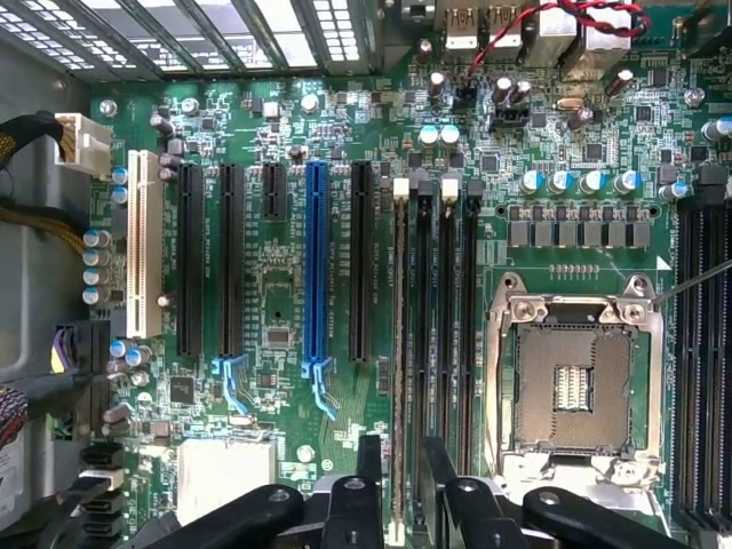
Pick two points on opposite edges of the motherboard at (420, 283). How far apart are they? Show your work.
True size ≈ 27.5 cm
Edge pixels: (89, 302), (694, 269)
Size in pixels = sqrt((694 - 89)^2 + (302 - 269)^2) = 606 px
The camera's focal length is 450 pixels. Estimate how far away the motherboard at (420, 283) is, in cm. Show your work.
Distance = focal length * true size / size in pixels = 450 * 27.5 / 606 = 20.4 cm
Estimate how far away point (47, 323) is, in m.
0.204
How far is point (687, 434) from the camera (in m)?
0.197
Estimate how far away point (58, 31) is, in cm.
17.5
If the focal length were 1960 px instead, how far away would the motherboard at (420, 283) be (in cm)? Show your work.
Distance = focal length * true size / size in pixels = 1960 * 27.5 / 606 = 88.9 cm
